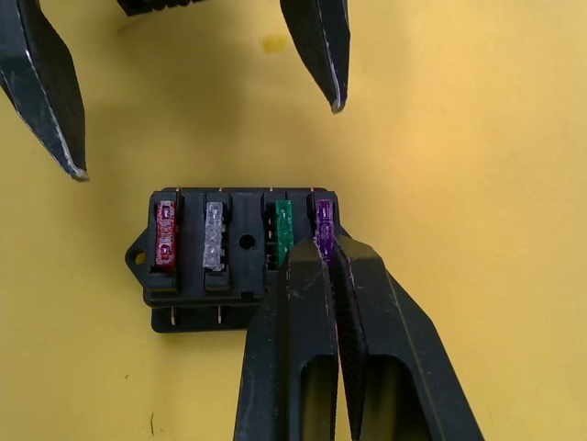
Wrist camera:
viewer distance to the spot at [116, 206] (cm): 13
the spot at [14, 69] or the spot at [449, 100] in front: spot at [14, 69]
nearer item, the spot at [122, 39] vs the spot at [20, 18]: spot at [20, 18]
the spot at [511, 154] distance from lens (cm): 16
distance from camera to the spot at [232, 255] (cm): 11
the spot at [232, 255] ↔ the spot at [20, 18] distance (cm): 8
